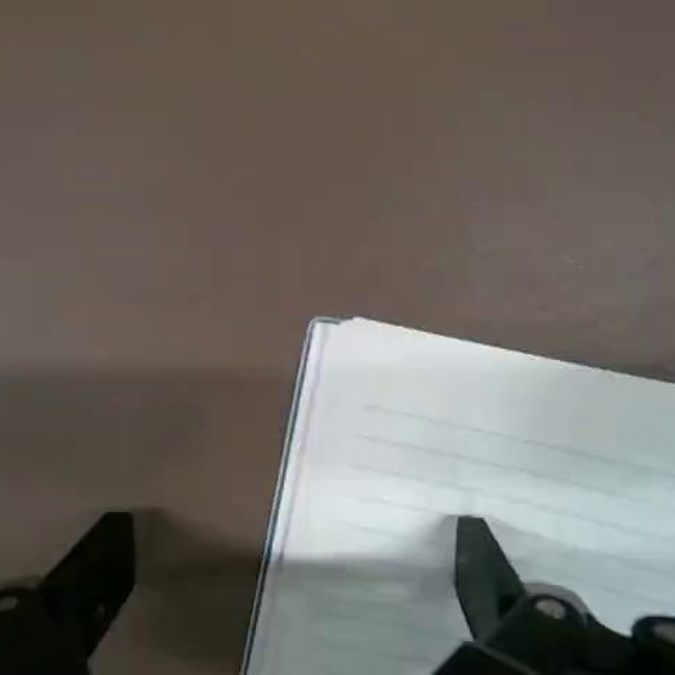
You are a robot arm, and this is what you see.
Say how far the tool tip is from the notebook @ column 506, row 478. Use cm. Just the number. 5.9
